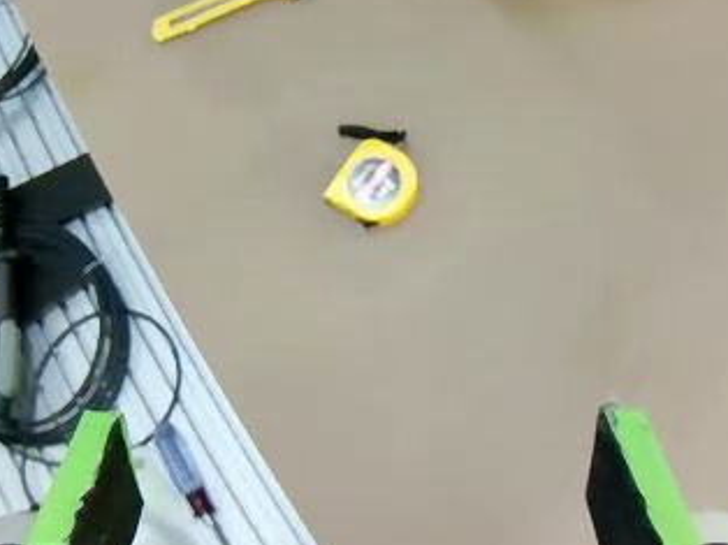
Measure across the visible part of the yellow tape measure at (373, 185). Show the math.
Real size ≈ 7.0 cm
Opposite edges: (365, 223), (385, 132)
Size in pixels = sqrt((385 - 365)^2 + (223 - 132)^2) = 93 px
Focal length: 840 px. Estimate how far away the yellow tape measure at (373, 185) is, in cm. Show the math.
Depth = focal length * real size / size in pixels = 840 * 7.0 / 93 = 63.2 cm
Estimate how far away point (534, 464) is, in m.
0.55
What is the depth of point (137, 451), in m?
0.72
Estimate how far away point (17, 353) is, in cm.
74.4
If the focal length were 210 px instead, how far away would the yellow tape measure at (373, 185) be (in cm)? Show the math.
Depth = focal length * real size / size in pixels = 210 * 7.0 / 93 = 15.8 cm
